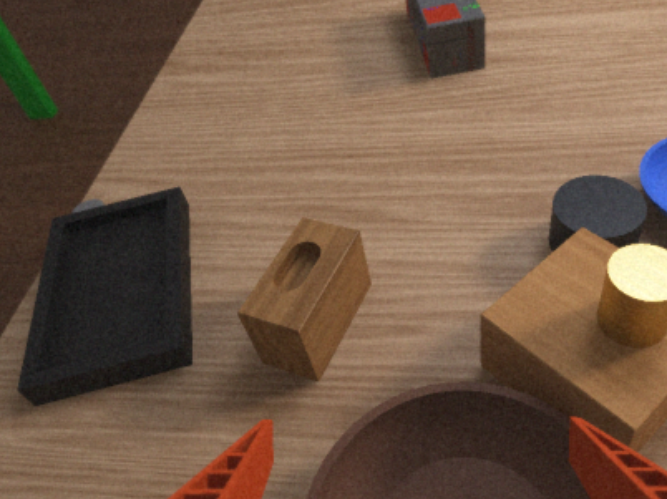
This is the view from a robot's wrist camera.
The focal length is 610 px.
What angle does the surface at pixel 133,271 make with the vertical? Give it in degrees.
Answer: Approx. 90°.
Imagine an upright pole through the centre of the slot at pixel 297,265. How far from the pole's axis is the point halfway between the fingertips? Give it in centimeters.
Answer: Approx. 13 cm.
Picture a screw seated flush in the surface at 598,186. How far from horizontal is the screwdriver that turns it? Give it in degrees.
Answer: Approx. 90°.
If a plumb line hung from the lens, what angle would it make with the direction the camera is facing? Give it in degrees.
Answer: Approx. 43°.
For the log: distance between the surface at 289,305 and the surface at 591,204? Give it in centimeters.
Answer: Approx. 16 cm.
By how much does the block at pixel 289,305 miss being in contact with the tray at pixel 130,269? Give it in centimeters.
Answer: Approx. 4 cm.
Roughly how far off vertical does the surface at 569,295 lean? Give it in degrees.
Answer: Approx. 90°.
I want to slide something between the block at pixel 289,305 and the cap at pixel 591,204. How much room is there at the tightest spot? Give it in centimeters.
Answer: Approx. 10 cm.
